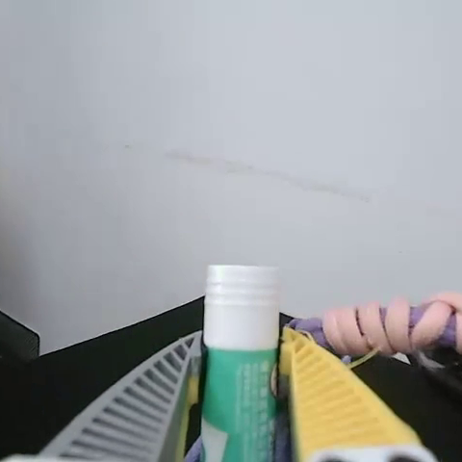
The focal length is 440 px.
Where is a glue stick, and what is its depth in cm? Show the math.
Location: (240, 385)
Edges: (204, 363), (276, 364)
Size in the image = sqrt((276 - 204)^2 + (364 - 363)^2) = 72 px
True size: about 1.8 cm
Depth = focal length * true size / size in the image = 440 * 1.8 / 72 = 11.0 cm
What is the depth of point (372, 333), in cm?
12.5
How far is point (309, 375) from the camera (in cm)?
9.5
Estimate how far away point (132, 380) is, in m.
0.09
